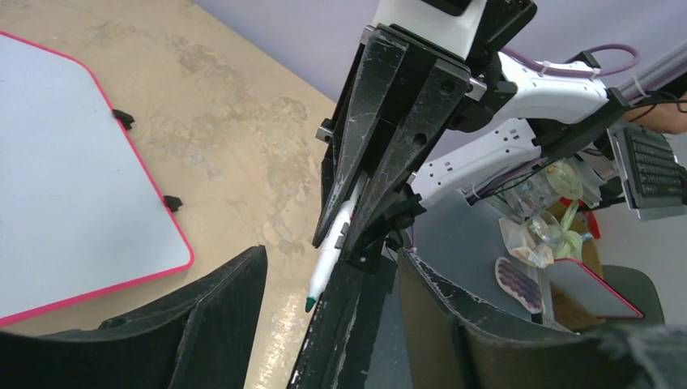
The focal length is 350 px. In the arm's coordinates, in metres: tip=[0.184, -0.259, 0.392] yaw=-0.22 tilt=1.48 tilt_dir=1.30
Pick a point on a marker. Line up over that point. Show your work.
Marker: pixel (330, 249)
Where the gripper would land: (313, 269)
Offset right in the picture ≈ 0.010 m
Offset up in the picture ≈ 0.015 m
Picture right, in the arm's axes = (cos(yaw), sin(yaw)) = (cos(-0.22), sin(-0.22)) = (0.976, -0.218)
Picture up, in the arm's axes = (-sin(yaw), cos(yaw)) = (0.218, 0.976)
Move = offset right * picture right + offset up * picture up = 0.010 * (0.976, -0.218) + 0.015 * (0.218, 0.976) = (0.013, 0.012) m
New position = tip + move = (0.184, -0.259) + (0.013, 0.012) = (0.197, -0.247) m
Distance to move = sqrt(0.013^2 + 0.012^2) = 0.018 m
Lined up before moving (within 0.02 m)? 0.018 < 0.02, so yes
